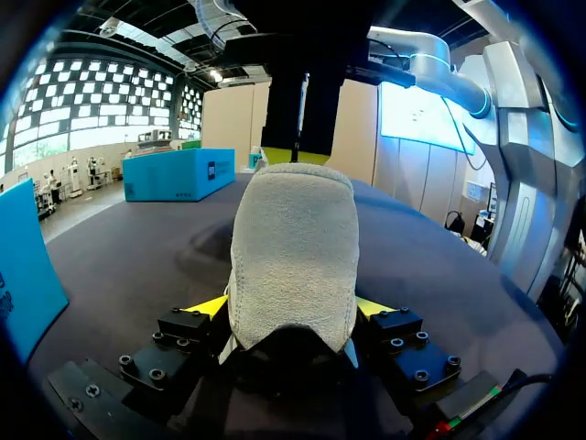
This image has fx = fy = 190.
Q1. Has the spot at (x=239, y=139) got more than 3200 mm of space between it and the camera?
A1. No.

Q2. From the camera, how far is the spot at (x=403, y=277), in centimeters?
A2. 20.5 cm.

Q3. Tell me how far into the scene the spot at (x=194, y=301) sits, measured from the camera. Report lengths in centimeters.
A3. 15.5 cm.

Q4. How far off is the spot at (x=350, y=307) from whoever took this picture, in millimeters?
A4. 80 mm.

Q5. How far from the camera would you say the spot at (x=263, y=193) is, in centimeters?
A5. 8.3 cm.

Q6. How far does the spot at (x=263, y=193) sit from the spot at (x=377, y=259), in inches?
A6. 8.5 in.

